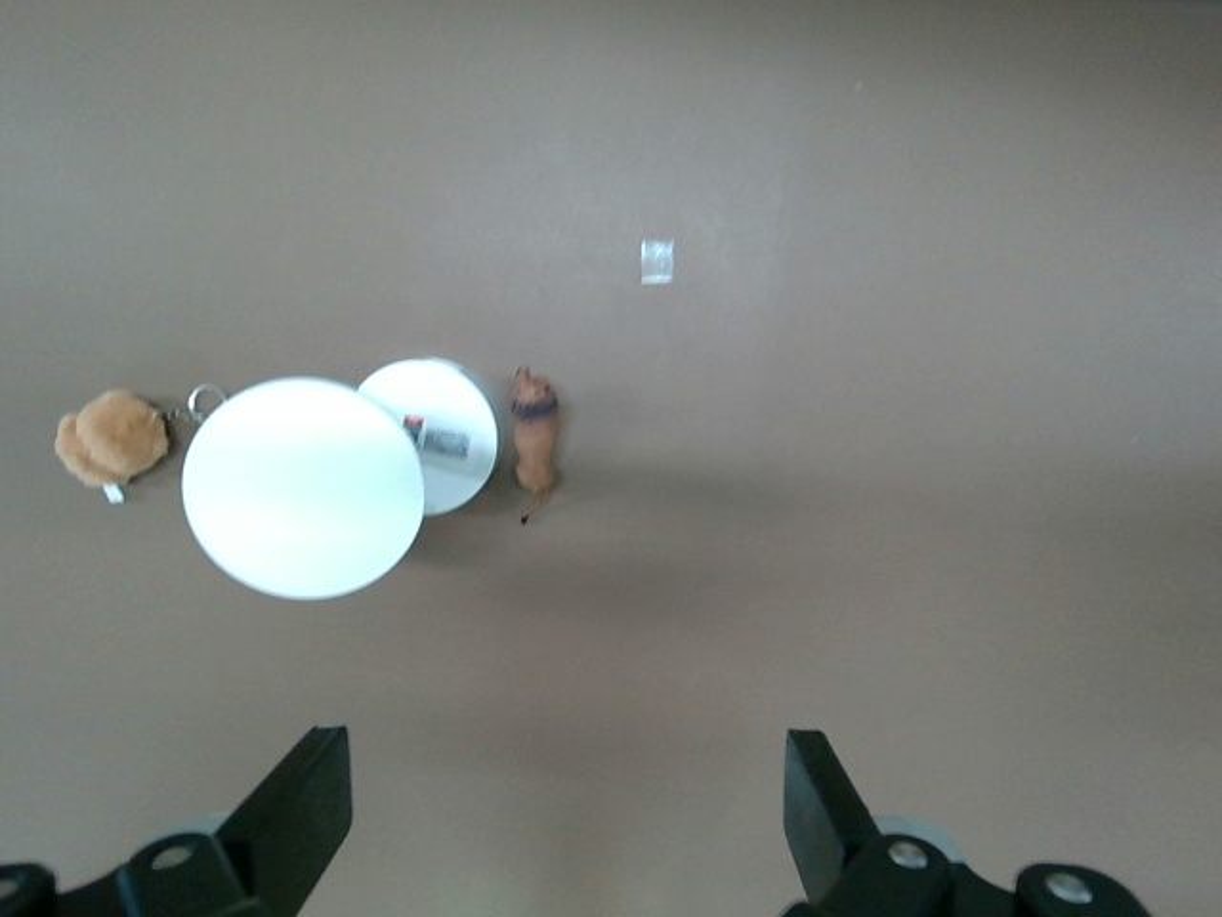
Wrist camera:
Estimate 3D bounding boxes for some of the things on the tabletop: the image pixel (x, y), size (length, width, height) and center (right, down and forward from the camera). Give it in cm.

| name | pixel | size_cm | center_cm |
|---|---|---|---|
| brown dog figurine | [535, 400] | [11.2, 2.9, 7.2] | [-5.5, -1.2, 55.8] |
| brown plush keychain | [117, 436] | [7.6, 6.8, 4.5] | [-38.0, -1.5, 57.2] |

